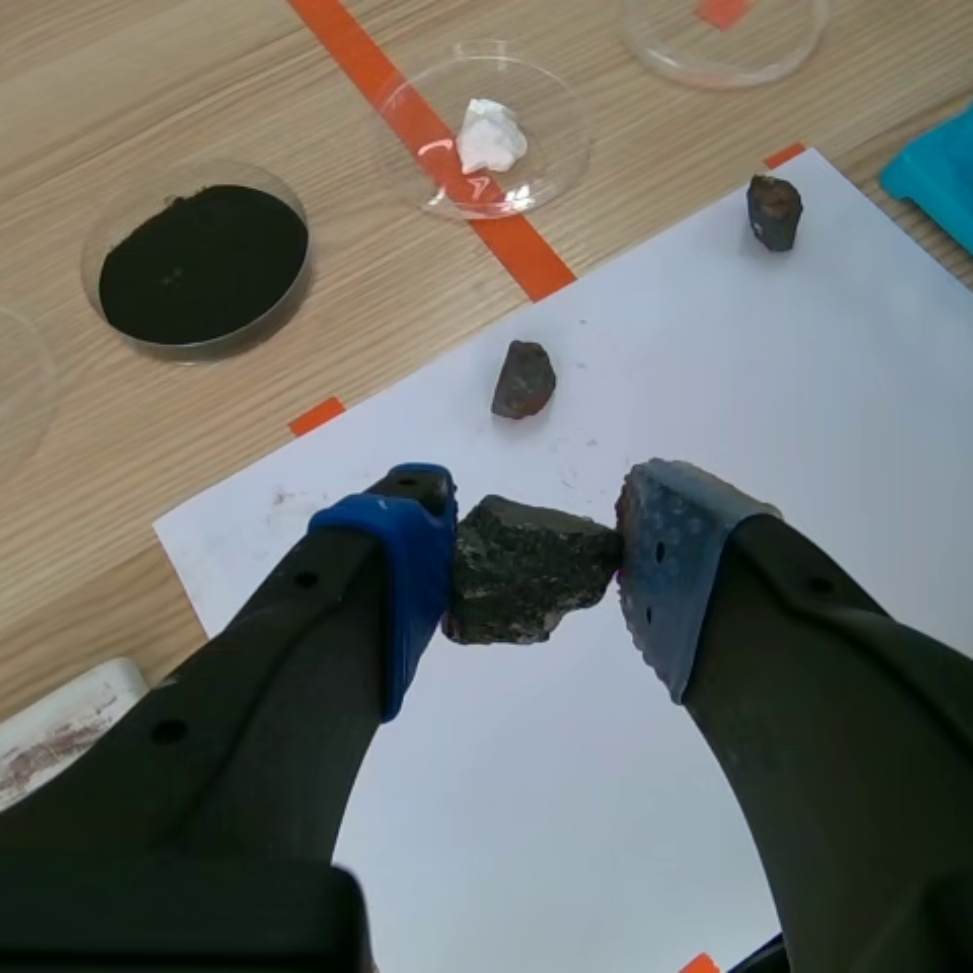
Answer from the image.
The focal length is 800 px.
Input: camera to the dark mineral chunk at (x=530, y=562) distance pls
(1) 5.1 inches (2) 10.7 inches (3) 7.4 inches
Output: (1) 5.1 inches
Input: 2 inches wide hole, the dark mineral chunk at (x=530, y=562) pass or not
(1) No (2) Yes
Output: (2) Yes
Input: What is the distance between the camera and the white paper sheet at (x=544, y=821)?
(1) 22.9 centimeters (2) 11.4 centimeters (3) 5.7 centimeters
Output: (1) 22.9 centimeters
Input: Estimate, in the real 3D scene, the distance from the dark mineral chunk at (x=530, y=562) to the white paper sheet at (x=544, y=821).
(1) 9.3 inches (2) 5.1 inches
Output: (2) 5.1 inches
